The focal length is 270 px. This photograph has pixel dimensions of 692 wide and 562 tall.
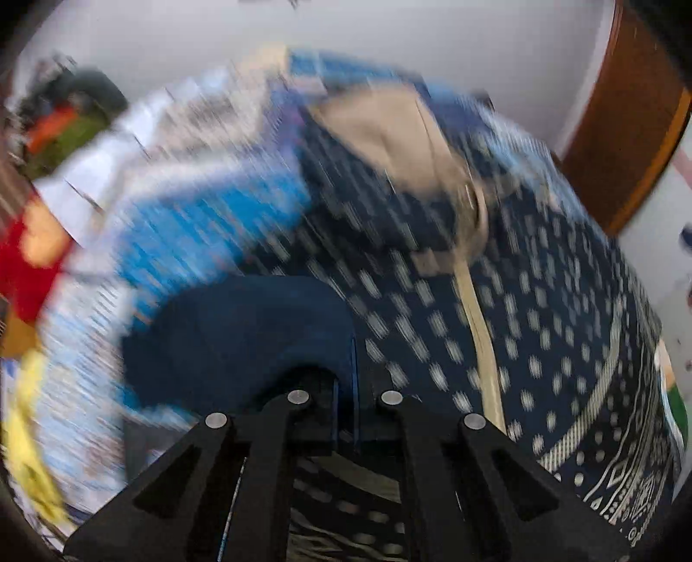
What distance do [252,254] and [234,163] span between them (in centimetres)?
13.6

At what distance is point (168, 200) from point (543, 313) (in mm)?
410

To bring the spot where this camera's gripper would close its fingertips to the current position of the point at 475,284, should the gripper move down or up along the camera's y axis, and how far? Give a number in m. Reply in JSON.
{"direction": "up", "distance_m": 0.029}

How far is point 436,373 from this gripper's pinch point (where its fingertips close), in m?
0.08

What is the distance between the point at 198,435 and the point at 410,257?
0.635ft

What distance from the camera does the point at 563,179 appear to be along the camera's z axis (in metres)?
0.32

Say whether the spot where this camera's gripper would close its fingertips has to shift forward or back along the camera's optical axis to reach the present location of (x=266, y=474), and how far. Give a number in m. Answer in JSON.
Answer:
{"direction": "back", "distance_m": 0.085}

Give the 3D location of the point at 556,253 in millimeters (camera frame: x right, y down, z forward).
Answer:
(214, -25, 210)

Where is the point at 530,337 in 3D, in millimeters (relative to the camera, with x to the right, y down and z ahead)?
(142, 47, 168)

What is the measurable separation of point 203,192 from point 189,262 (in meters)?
0.09

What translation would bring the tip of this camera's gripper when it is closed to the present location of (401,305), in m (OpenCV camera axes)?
(0.042, -0.014, 0.071)

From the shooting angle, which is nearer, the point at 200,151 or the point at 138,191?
the point at 138,191

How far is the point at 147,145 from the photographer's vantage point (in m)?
0.32

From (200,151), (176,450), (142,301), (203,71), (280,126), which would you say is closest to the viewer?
(176,450)

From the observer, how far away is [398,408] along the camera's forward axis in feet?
0.23

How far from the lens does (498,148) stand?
0.32m

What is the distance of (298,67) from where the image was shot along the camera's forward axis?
420mm

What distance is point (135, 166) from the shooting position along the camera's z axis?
0.29 meters

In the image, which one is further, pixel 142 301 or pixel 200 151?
pixel 200 151

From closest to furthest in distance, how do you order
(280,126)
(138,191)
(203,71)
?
(138,191), (280,126), (203,71)

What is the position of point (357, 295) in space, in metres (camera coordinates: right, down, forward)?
(0.007, 0.014, 0.210)

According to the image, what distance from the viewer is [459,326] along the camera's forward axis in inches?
7.34

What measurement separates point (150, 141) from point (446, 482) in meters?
0.55

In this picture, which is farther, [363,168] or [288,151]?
[288,151]

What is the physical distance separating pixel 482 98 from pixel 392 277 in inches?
60.03

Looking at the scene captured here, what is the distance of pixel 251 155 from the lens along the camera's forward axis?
29.3 cm

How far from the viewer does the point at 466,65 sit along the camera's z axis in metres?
1.01
